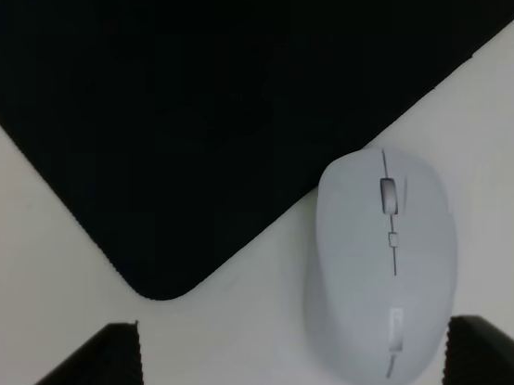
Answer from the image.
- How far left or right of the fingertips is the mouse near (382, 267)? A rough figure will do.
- right by 4cm
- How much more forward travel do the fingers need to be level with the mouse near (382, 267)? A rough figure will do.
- 10cm
